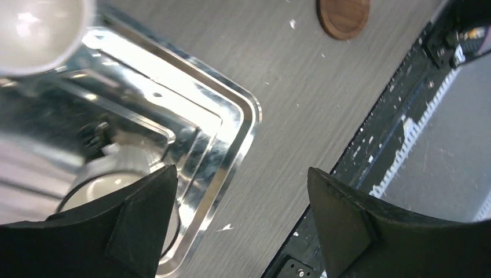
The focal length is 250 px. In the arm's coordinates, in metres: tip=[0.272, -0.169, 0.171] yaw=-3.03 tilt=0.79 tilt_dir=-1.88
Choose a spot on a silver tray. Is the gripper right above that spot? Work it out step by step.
Silver tray: pixel (186, 114)
Where the gripper would land: (191, 135)
Gap right in the picture ≈ -0.004 m
Gap up in the picture ≈ 0.025 m
Picture right, in the arm's axes = (cos(yaw), sin(yaw)) = (cos(-3.03), sin(-3.03)) = (-0.994, -0.111)
Picture up, in the arm's axes = (-sin(yaw), cos(yaw)) = (0.111, -0.994)
Move = gap right · picture right + gap up · picture up = -0.004 · (-0.994, -0.111) + 0.025 · (0.111, -0.994) = (0.007, -0.024) m
Target = tip + move = (0.272, -0.169) + (0.007, -0.024) = (0.279, -0.193) m
Length of the move = √(0.007² + (-0.024)²) = 0.025 m
Lined up (within 0.02 m)? 0.025 ≥ 0.02, so no
